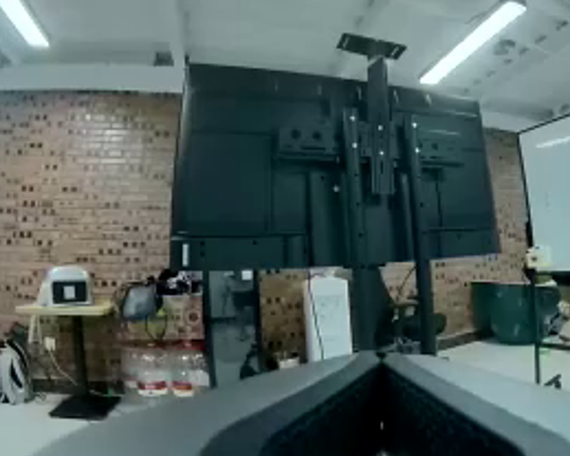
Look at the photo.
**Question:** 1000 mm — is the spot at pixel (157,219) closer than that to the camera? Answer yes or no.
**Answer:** no

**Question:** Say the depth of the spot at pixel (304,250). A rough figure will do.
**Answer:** 1026 mm

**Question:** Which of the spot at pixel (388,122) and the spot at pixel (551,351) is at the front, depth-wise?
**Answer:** the spot at pixel (388,122)

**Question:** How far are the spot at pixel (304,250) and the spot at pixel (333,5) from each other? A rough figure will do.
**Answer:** 2161 mm

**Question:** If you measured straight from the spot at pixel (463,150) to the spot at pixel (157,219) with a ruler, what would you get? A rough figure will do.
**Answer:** 2334 mm

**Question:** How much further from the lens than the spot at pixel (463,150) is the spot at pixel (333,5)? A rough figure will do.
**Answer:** 1056 mm

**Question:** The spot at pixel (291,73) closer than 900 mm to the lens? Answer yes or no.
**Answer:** no

